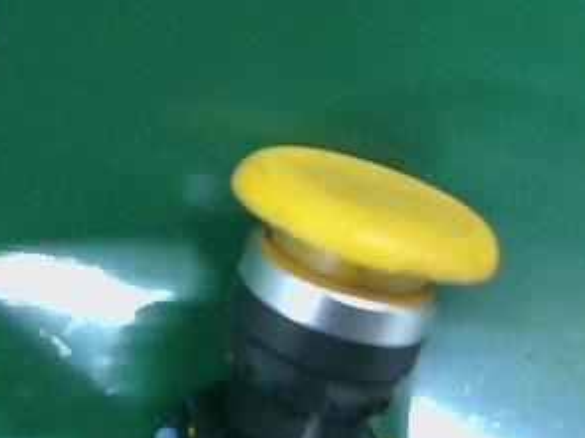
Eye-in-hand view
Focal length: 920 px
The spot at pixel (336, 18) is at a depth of 0.137 meters.
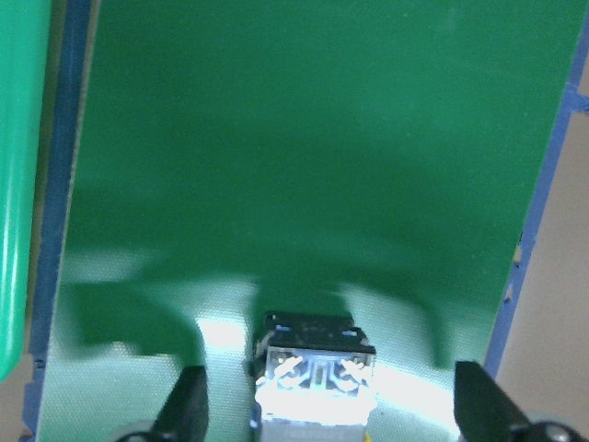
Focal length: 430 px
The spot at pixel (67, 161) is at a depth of 0.191 meters.
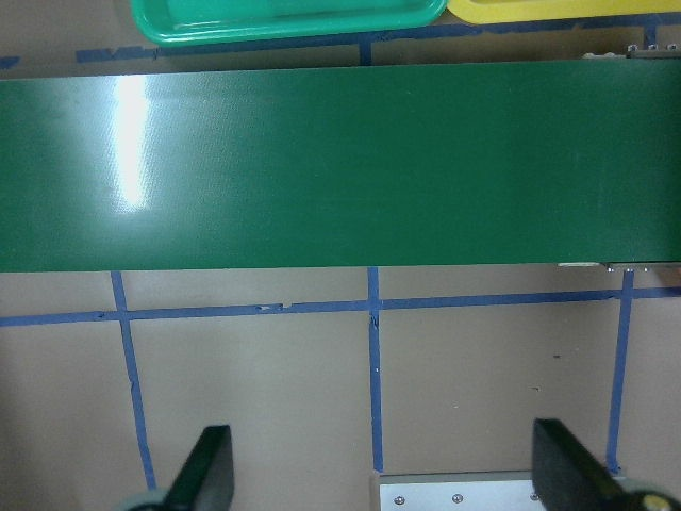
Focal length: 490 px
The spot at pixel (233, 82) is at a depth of 0.361 meters.
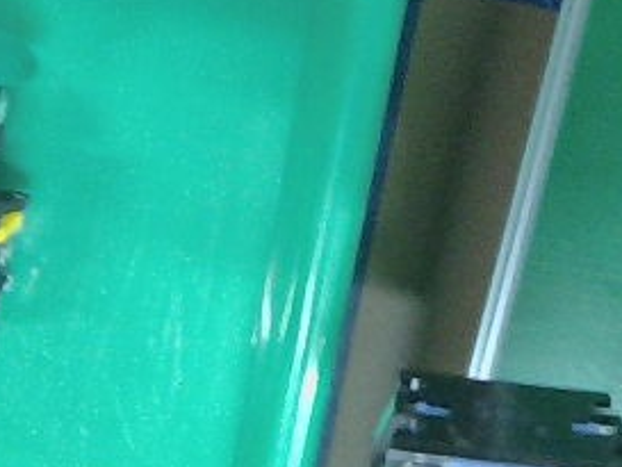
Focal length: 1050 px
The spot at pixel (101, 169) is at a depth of 0.267 meters.
